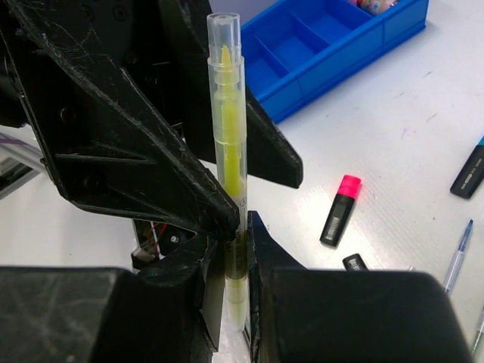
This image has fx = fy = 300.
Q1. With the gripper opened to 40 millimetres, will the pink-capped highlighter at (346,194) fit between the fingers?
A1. yes

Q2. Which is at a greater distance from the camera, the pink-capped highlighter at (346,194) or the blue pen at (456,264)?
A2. the pink-capped highlighter

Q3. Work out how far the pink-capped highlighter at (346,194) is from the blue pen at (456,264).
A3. ~5.9 inches

